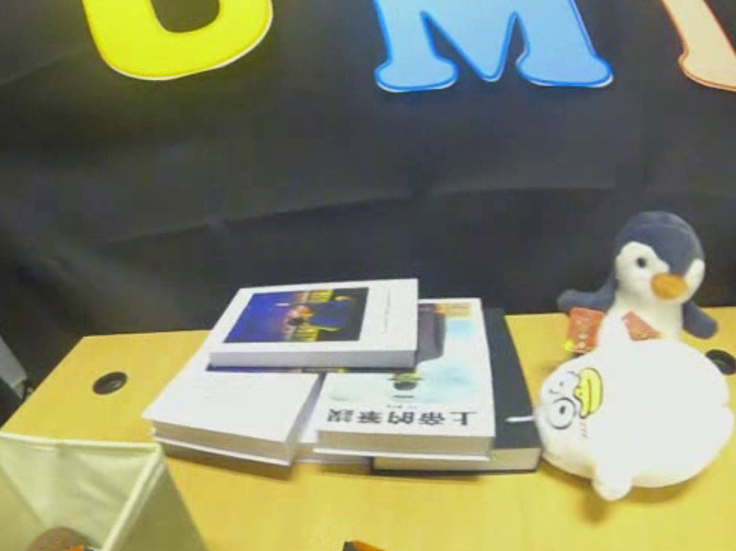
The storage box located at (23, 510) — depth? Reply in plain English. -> The estimated depth of the storage box located at (23, 510) from the camera is 0.315 m.
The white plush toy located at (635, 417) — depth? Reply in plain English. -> The estimated depth of the white plush toy located at (635, 417) from the camera is 0.365 m.
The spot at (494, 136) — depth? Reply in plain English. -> The estimated depth of the spot at (494, 136) from the camera is 0.695 m.
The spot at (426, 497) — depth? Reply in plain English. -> The estimated depth of the spot at (426, 497) from the camera is 0.405 m.
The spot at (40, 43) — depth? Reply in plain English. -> The estimated depth of the spot at (40, 43) from the camera is 0.617 m.
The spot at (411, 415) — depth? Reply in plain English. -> The estimated depth of the spot at (411, 415) from the camera is 0.419 m.
